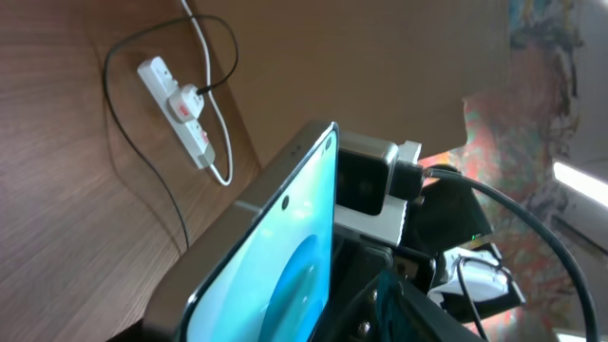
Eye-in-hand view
From the lens, the spot at pixel (570, 201) is about 251.5 centimetres away.
From the lens, the spot at pixel (193, 268) is about 6.1 centimetres away.
From the lens, the spot at pixel (58, 246) is about 27.6 centimetres away.
From the lens, the spot at pixel (388, 170) is about 17.3 centimetres away.
From the lens, the spot at pixel (461, 137) is about 94.1 centimetres away.
